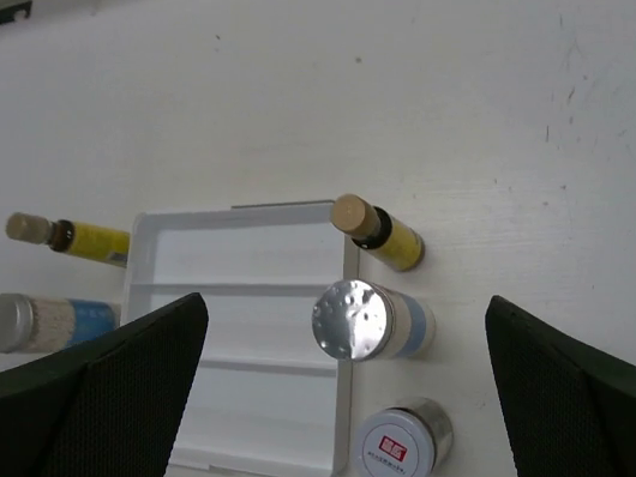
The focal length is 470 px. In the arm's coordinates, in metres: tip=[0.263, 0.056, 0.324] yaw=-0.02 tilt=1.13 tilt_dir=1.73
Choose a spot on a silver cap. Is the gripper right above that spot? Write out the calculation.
Silver cap: at (353, 317)
Where the gripper would land: (477, 337)
Gap right in the picture ≈ -0.064 m
Gap up in the picture ≈ 0.009 m
Picture right, in the arm's axes = (cos(yaw), sin(yaw)) = (cos(-0.02), sin(-0.02)) = (1.000, -0.020)
Picture up, in the arm's axes = (-sin(yaw), cos(yaw)) = (0.020, 1.000)
Move = gap right × picture right + gap up × picture up = -0.064 × (1.000, -0.020) + 0.009 × (0.020, 1.000) = (-0.064, 0.010) m
Goal = tip + move = (0.263, 0.056) + (-0.064, 0.010) = (0.199, 0.066) m
Length of the move = √((-0.064)² + 0.010²) = 0.065 m
Lined up (within 0.02 m)? 0.065 ≥ 0.02, so no
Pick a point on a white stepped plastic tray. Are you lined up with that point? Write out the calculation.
White stepped plastic tray: at (270, 399)
Where the gripper would land: (477, 337)
Gap right in the picture ≈ -0.216 m
Gap up in the picture ≈ -0.064 m
Picture right, in the arm's axes = (cos(yaw), sin(yaw)) = (cos(-0.02), sin(-0.02)) = (1.000, -0.020)
Picture up, in the arm's axes = (-sin(yaw), cos(yaw)) = (0.020, 1.000)
Move = gap right × picture right + gap up × picture up = -0.216 × (1.000, -0.020) + (-0.064) × (0.020, 1.000) = (-0.217, -0.060) m
Goal = tip + move = (0.263, 0.056) + (-0.217, -0.060) = (0.046, -0.004) m
Length of the move = √((-0.217)² + (-0.060)²) = 0.225 m
Lined up (within 0.02 m)? 0.225 ≥ 0.02, so no
